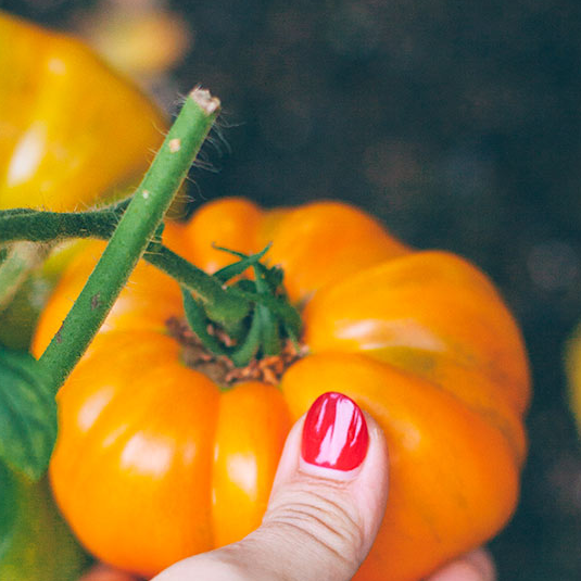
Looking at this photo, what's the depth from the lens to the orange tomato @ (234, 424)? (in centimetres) 32.5 centimetres
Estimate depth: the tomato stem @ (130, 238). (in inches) 10.0 inches
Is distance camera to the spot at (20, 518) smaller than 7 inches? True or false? False
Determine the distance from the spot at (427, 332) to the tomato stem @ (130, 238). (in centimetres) 10.3 centimetres
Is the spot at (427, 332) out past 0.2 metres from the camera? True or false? True
